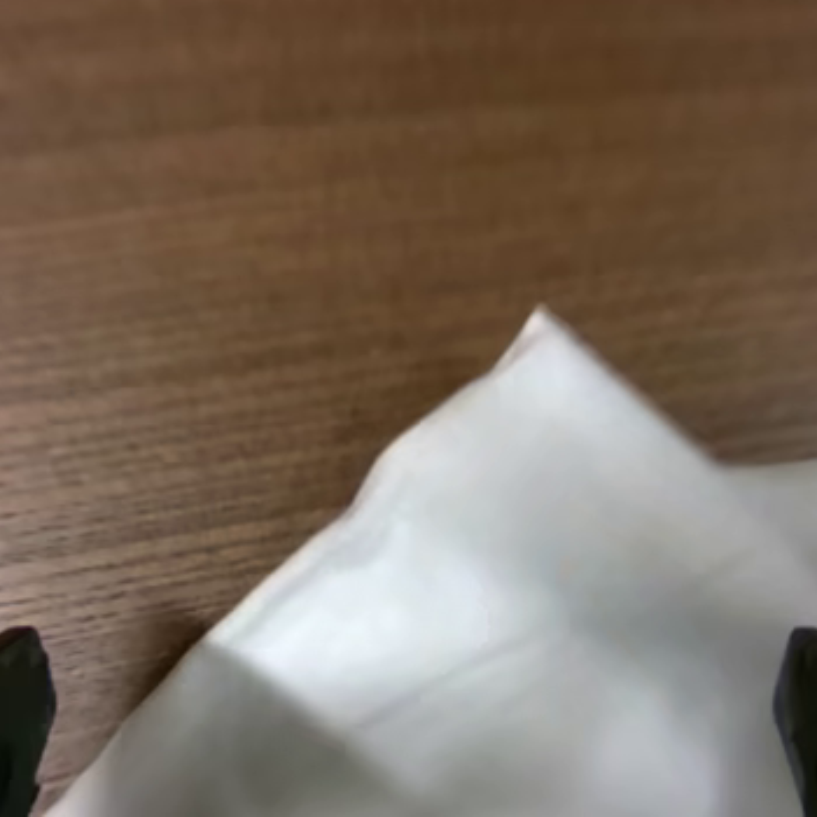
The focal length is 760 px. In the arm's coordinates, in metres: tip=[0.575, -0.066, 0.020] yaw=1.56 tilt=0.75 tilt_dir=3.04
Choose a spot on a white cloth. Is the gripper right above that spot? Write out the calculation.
White cloth: at (500, 657)
Going straight down, the gripper lands at: (399, 656)
Gap right in the picture ≈ 0.017 m
Gap up in the picture ≈ 0.000 m
Picture right, in the arm's axes = (cos(yaw), sin(yaw)) = (cos(1.56), sin(1.56)) = (0.011, 1.000)
Picture up, in the arm's axes = (-sin(yaw), cos(yaw)) = (-1.000, 0.011)
Move = gap right · picture right + gap up · picture up = 0.017 · (0.011, 1.000) + 0.000 · (-1.000, 0.011) = (0.000, 0.017) m
Target = tip + move = (0.575, -0.066) + (0.000, 0.017) = (0.575, -0.049) m
Distance to move = √(0.000² + 0.017²) = 0.017 m
Lined up (within 0.02 m)? 0.017 < 0.02, so yes
